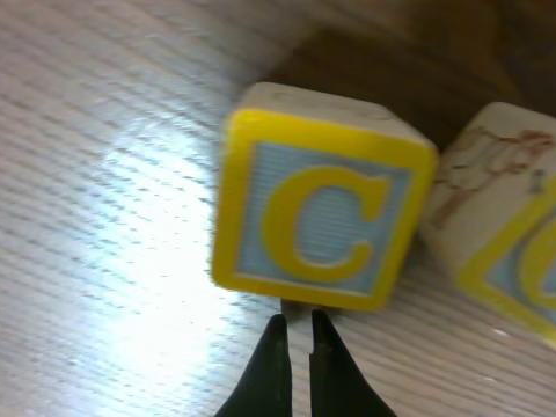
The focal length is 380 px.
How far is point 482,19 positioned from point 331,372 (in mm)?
72

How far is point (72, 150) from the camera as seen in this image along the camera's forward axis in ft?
0.277

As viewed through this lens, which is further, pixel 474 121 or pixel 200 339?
pixel 200 339

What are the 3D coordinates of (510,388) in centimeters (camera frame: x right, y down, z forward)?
(7.0, 5.4, 11.0)

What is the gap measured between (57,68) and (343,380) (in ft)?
0.267

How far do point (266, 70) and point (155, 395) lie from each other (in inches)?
3.95

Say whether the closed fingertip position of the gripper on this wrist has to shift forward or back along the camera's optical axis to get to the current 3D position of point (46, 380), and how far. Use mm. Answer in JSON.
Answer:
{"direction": "forward", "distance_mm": 19}

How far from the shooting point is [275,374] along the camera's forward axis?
2.59 inches

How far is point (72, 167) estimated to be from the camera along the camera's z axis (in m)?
0.086

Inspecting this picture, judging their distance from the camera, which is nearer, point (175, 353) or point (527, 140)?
point (527, 140)

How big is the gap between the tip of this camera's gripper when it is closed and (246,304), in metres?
0.015

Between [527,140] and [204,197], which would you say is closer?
[527,140]

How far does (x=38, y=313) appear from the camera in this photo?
104mm

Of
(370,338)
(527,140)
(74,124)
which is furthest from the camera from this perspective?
(370,338)

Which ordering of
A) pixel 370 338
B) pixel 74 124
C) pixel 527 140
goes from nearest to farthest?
1. pixel 527 140
2. pixel 74 124
3. pixel 370 338

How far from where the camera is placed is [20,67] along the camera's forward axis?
0.077 metres

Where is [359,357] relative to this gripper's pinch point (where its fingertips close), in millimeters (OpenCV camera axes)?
(21, 8, 12)

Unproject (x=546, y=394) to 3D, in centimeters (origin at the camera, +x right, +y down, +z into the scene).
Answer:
(8.1, 5.6, 11.0)

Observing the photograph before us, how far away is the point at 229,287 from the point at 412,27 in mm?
59

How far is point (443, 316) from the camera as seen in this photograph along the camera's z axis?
0.327ft

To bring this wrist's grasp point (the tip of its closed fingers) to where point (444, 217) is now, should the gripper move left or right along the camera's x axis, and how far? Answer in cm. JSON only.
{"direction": "right", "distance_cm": 2.7}

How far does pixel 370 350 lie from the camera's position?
0.105m

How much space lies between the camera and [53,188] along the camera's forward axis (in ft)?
0.290

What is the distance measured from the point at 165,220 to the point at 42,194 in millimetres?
29

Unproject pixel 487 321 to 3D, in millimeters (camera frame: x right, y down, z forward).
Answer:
(57, 31, 100)

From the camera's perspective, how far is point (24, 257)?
0.317 feet
